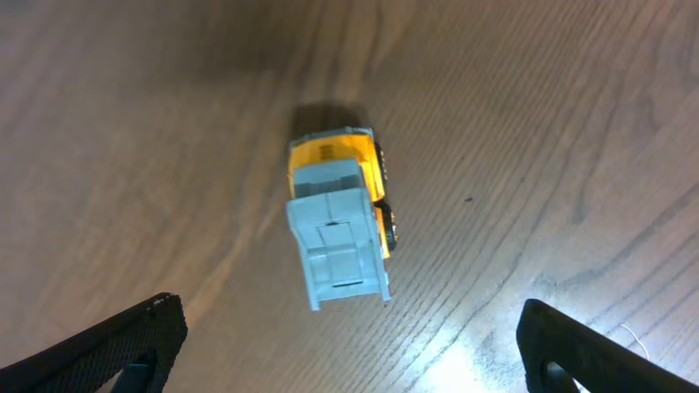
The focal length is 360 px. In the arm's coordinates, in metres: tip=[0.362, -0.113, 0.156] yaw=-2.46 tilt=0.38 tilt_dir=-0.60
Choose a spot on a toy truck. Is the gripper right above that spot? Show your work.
Toy truck: pixel (340, 230)
Spot straight below the gripper: (367, 246)
Offset right in the image ≈ -0.014 m
Offset up in the image ≈ 0.009 m
Image right, in the arm's axes = (cos(yaw), sin(yaw)) = (cos(-2.46), sin(-2.46)) = (-0.777, -0.630)
Image up, in the arm's axes = (-sin(yaw), cos(yaw)) = (0.630, -0.777)
Move = offset right · image right + offset up · image up = -0.014 · (-0.777, -0.630) + 0.009 · (0.630, -0.777) = (0.017, 0.002) m
Goal = tip + move = (0.362, -0.113) + (0.017, 0.002) = (0.379, -0.111) m
Length of the move = √(0.017² + 0.002²) = 0.017 m
Lined up (within 0.02 m)? 0.017 < 0.02, so yes
